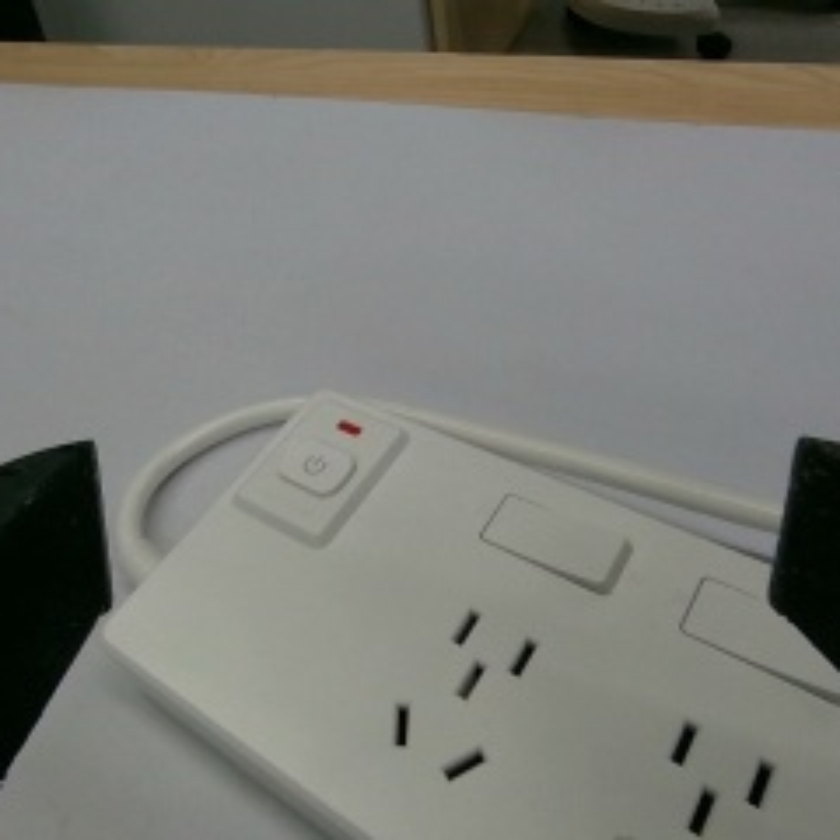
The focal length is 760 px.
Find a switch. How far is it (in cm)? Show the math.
Location: (572, 547)
Opposite edges: (497, 511), (621, 568)
Apparent size = √((621 − 497)² + (568 − 511)²) = 136 px
Physical size ≈ 2.9 cm
Depth = focal length × physical size ÷ apparent size = 760 × 2.9 ÷ 136 = 16.2 cm
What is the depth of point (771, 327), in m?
0.224
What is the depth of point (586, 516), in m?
0.165
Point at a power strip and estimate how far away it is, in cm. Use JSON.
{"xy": [470, 656], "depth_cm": 14.9}
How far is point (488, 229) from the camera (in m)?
0.279
